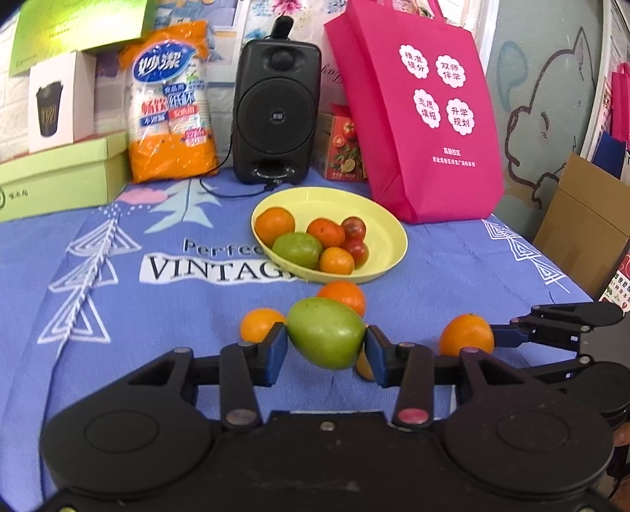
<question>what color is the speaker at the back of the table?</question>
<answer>the speaker is black.</answer>
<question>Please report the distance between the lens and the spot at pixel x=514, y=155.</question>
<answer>77.1 cm.</answer>
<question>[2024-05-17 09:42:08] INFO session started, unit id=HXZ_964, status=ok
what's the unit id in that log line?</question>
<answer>the unit id is HXZ_964.</answer>
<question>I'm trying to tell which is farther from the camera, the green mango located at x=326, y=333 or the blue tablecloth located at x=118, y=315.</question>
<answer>The blue tablecloth.</answer>
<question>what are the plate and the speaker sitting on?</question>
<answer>a table covered with a blue cloth</answer>
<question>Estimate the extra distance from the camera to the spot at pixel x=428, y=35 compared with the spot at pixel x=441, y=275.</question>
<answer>8.9 cm.</answer>
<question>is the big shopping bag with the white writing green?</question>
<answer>no, the big shopping bag is bright pink.</answer>
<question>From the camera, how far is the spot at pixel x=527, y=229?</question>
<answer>103.9 cm.</answer>
